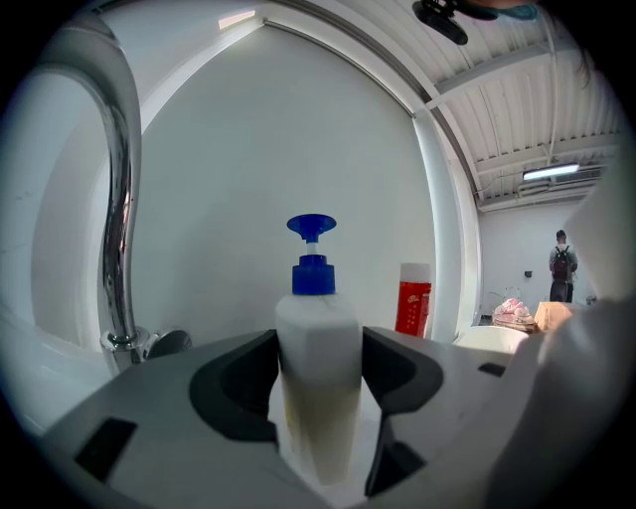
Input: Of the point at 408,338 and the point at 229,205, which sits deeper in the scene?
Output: the point at 229,205
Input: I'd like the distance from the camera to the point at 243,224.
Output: 30.4 cm
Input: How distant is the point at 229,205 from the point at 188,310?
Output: 23.5 cm
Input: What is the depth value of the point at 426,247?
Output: 80.3 cm
